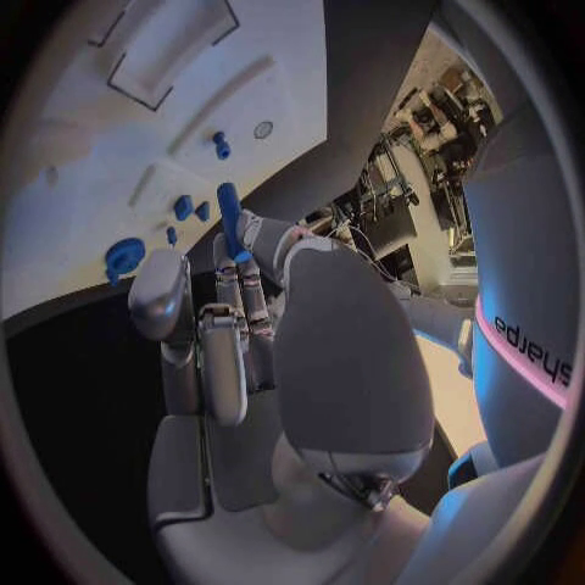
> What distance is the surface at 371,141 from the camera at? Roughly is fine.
about 29 centimetres
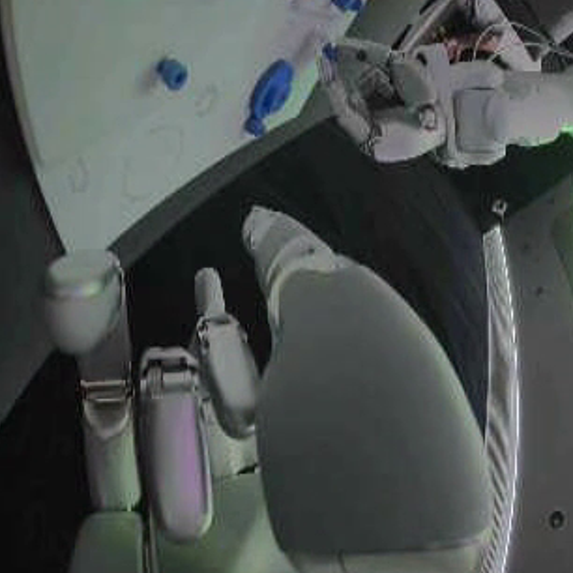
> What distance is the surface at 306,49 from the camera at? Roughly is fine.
about 26 centimetres
